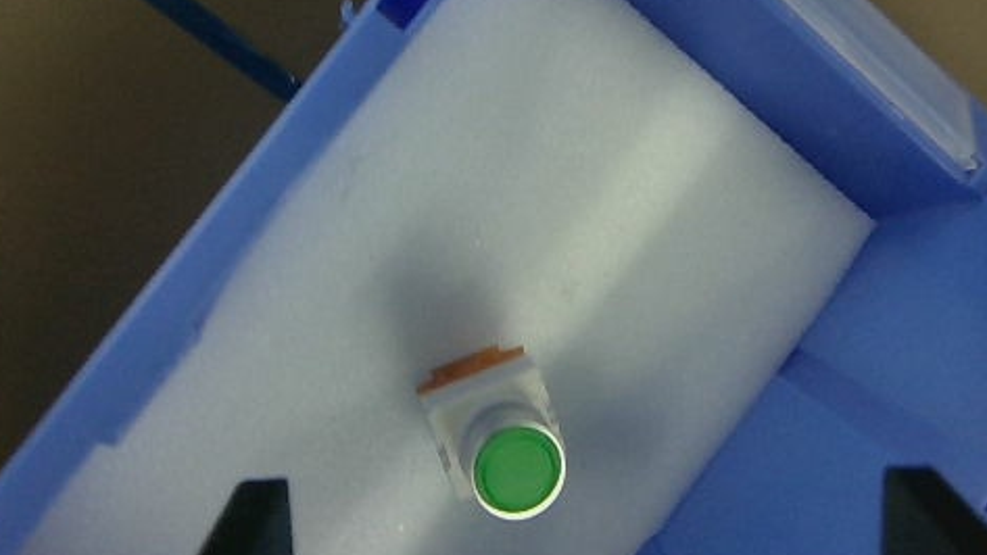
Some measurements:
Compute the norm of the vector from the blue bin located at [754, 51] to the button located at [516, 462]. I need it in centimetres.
approximately 15.5 cm
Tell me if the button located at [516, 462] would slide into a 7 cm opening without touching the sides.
yes
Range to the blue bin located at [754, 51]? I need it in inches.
approximately 12.8 in
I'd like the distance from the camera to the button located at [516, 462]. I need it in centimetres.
approximately 30.2 cm
